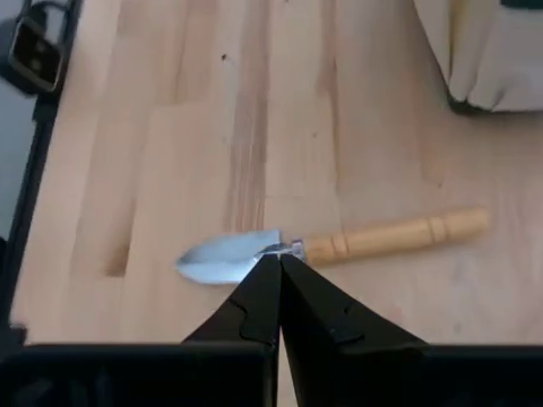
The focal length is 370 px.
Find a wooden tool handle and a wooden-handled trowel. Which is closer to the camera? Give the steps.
Wooden tool handle: at (398, 236), depth: about 19.0 cm
Wooden-handled trowel: at (217, 263), depth: about 22.6 cm
Comparison: 19.0 < 22.6
Answer: wooden tool handle
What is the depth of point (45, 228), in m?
0.277
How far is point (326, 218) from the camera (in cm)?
22.1
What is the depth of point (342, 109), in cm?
23.9
